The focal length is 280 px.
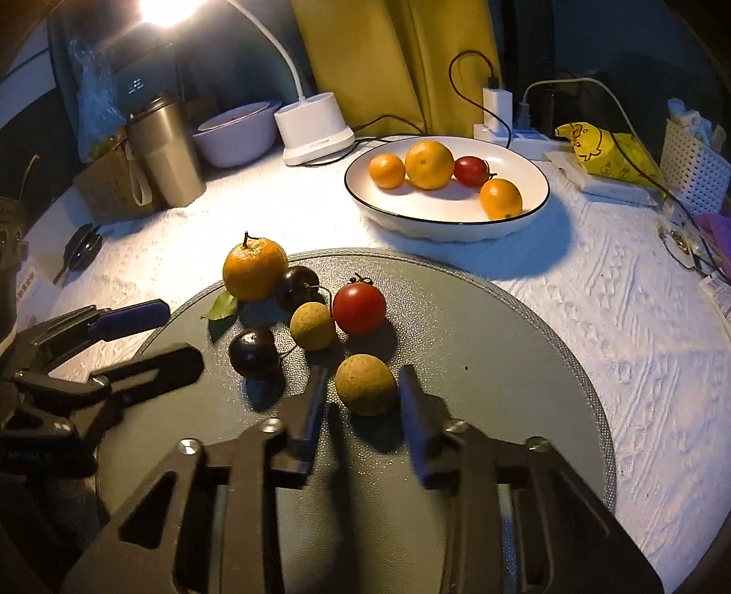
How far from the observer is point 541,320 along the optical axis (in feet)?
0.451

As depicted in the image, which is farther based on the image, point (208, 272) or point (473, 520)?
point (208, 272)

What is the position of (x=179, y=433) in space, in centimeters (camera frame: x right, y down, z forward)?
(-10.6, 7.8, 12.4)

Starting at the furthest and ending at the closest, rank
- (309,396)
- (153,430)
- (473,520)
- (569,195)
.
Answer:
(569,195), (153,430), (309,396), (473,520)

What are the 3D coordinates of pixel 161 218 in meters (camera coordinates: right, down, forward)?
(-0.284, -0.114, 0.313)

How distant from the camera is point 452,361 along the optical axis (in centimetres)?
13.4

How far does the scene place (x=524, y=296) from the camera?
0.154 meters

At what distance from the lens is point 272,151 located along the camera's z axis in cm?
39.8

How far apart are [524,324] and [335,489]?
128mm

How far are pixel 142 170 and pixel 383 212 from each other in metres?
0.351

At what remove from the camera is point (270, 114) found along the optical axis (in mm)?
326

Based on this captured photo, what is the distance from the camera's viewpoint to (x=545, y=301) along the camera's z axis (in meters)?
0.148

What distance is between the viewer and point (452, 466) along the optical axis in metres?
0.066

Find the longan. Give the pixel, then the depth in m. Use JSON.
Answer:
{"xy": [366, 385], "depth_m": 0.109}

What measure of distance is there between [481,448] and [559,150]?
1.212ft

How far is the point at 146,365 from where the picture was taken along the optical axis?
0.086 m

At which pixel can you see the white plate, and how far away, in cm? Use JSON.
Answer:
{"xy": [539, 201], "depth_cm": 17.0}

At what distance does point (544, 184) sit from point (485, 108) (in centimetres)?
18.2

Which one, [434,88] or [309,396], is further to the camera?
[434,88]
